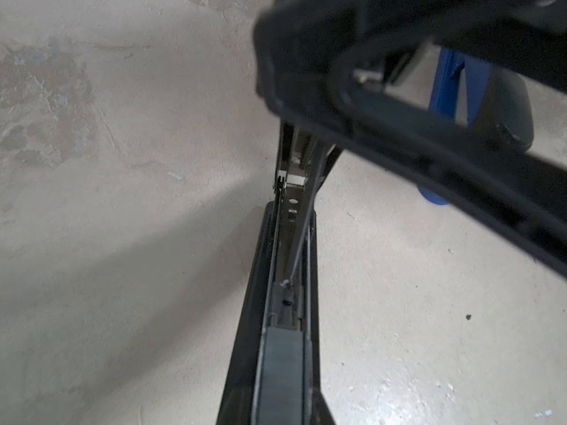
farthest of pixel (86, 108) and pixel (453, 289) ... pixel (453, 289)
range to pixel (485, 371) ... 21.2 centimeters
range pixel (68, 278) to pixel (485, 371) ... 26.4 centimeters
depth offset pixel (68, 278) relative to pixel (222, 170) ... -4.0 centimeters
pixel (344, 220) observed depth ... 21.6 centimeters
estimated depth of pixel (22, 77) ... 18.8 centimeters
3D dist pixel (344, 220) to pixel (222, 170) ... 8.7 centimeters
